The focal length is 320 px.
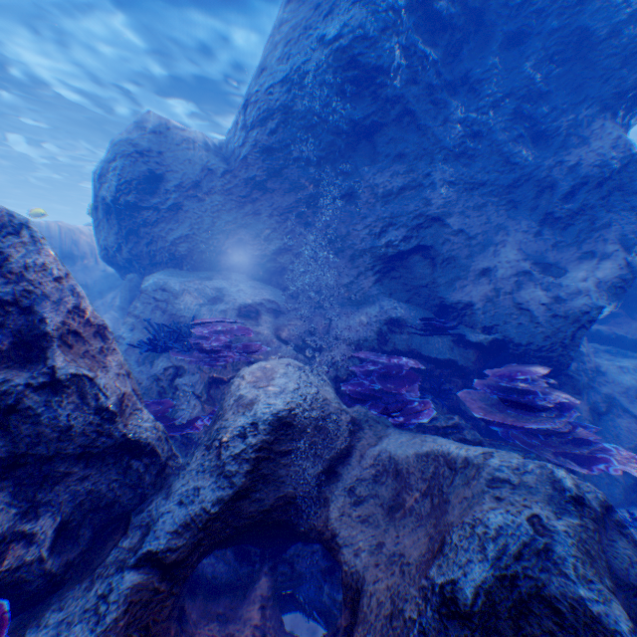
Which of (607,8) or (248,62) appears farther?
(248,62)

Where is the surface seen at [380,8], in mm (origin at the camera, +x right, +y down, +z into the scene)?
(1128, -5624, 5777)

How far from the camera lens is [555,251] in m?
6.29

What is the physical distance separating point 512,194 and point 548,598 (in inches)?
274

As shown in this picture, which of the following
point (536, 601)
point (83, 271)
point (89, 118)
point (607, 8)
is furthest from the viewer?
point (89, 118)

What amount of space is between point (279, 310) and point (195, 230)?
2.56m

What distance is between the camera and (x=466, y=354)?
19.8 ft

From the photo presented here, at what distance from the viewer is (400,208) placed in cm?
661

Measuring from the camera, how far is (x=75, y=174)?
23.3m

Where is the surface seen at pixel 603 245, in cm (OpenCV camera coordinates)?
(534, -137, 596)

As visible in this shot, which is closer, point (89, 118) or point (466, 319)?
point (466, 319)

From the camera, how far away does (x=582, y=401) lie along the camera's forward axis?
19.8 feet

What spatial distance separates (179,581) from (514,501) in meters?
2.86

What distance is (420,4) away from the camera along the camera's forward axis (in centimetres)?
590

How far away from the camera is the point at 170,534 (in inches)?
105

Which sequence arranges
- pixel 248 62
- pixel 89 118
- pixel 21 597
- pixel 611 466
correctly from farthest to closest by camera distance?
pixel 89 118, pixel 248 62, pixel 611 466, pixel 21 597

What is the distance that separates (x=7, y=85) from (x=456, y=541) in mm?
20910

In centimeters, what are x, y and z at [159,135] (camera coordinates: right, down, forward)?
(-354, -408, 711)

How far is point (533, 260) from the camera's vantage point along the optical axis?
20.6 ft

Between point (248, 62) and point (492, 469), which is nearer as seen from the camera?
point (492, 469)

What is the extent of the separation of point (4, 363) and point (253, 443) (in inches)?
88.4

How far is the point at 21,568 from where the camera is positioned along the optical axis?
2494 mm

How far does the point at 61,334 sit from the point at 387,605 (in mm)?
3607
